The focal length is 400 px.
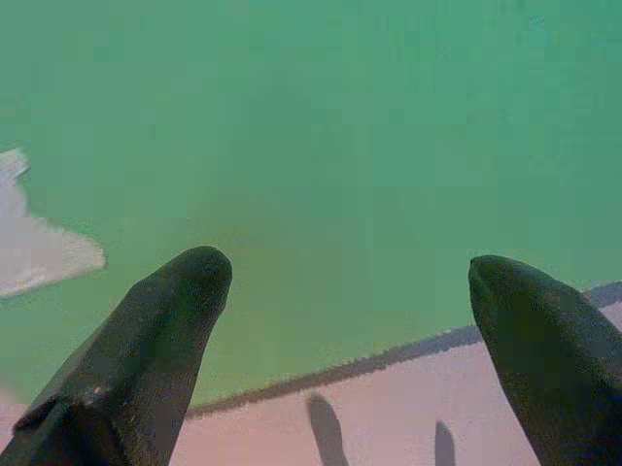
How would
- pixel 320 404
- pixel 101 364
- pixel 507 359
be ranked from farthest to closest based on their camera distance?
1. pixel 320 404
2. pixel 507 359
3. pixel 101 364

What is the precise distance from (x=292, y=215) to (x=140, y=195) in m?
0.054

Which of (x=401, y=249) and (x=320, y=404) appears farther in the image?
(x=320, y=404)

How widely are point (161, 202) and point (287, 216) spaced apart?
0.146ft

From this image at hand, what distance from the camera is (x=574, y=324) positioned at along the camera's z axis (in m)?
0.069

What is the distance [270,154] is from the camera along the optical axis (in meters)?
0.142

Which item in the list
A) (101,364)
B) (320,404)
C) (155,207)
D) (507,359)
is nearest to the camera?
(101,364)

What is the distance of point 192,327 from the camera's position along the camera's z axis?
0.080 meters

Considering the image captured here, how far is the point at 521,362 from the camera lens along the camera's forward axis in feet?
0.264

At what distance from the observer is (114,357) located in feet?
0.199

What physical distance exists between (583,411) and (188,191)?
12.4cm

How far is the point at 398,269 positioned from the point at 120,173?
11.3 cm

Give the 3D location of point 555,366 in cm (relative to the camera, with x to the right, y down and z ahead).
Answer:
(4.2, 2.4, 7.0)

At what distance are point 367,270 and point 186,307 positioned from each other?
0.327 ft

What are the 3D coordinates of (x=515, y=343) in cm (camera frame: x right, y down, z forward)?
(4.2, 2.3, 8.2)

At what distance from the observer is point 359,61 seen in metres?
0.141

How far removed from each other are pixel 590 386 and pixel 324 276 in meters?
0.106

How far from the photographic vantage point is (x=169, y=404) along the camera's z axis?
70 mm

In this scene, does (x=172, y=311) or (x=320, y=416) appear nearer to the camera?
(x=172, y=311)

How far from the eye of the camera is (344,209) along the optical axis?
0.151 m

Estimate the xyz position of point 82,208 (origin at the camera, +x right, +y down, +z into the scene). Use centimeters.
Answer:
(-8.2, -0.8, 14.0)

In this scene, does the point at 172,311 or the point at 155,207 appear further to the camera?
the point at 155,207

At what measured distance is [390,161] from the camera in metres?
0.150
